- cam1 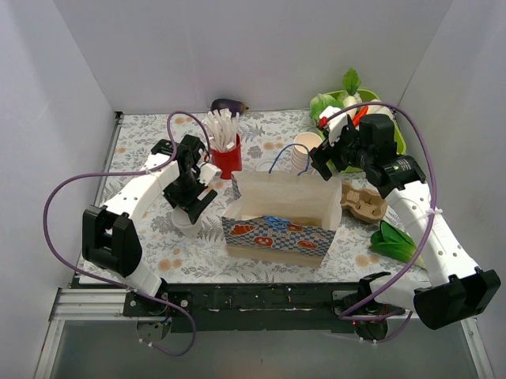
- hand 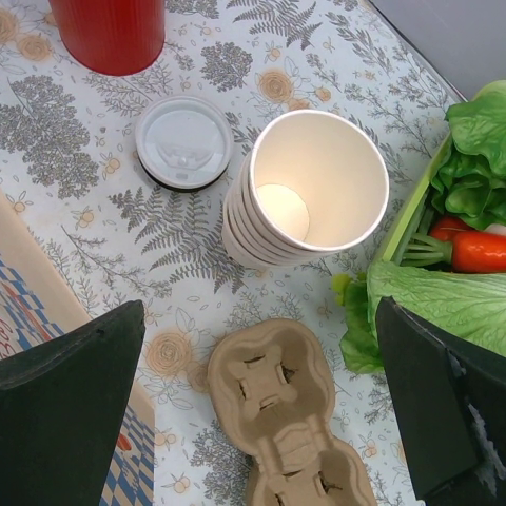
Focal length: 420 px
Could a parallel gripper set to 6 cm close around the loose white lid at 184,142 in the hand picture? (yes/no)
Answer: no
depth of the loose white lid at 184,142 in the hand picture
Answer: 40.2 cm
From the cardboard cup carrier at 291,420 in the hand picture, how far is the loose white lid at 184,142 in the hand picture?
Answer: 27.6 cm
